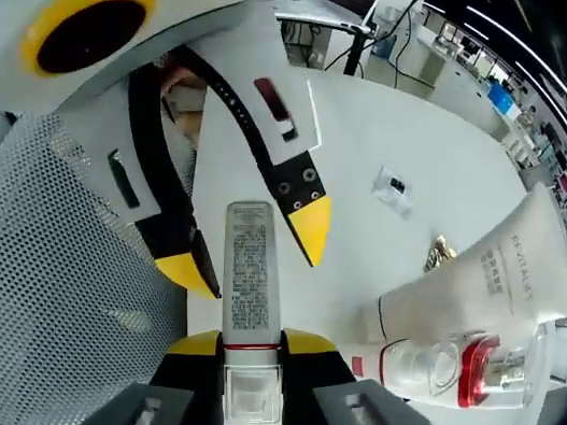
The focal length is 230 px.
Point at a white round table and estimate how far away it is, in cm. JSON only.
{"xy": [365, 133], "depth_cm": 30.2}
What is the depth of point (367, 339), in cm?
17.8
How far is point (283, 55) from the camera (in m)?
0.060
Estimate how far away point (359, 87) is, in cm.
37.7
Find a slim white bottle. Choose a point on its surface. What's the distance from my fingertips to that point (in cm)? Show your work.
Where the fingertips would meet: pixel (273, 323), depth ≈ 12.8 cm
Slim white bottle: pixel (249, 264), depth ≈ 11.5 cm
Ahead = object depth - fingertip depth = 11.5 - 12.8 = -1.3 cm
Right of the fingertips ≈ -1.4 cm
Down from the fingertips ≈ -3.9 cm
Distance = √(ahead² + right² + down²) = √((-1.3)² + (-1.4)² + (-3.9)²) = 4.3 cm
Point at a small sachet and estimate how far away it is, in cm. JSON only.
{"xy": [394, 185], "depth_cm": 26.0}
